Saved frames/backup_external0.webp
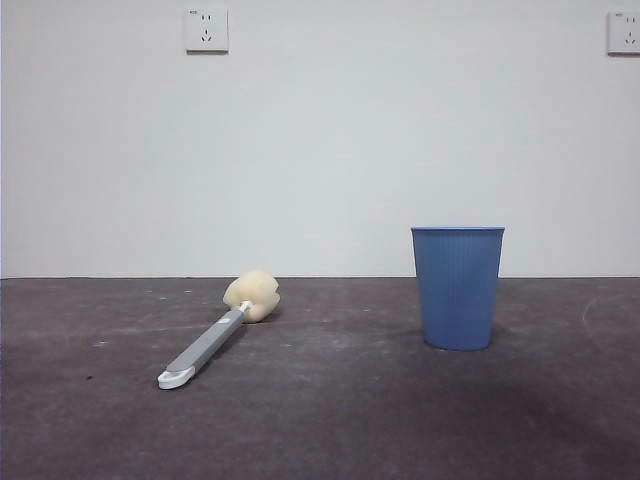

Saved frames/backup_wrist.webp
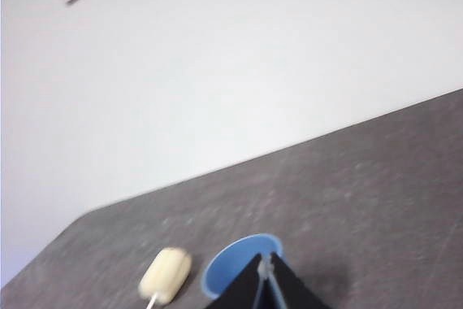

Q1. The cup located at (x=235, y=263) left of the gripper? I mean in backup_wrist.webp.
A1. Yes

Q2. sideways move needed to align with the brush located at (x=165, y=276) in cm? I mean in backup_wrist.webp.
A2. 14.0 left

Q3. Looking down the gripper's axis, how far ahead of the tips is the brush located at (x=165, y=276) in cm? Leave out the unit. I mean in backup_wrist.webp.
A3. 31.8

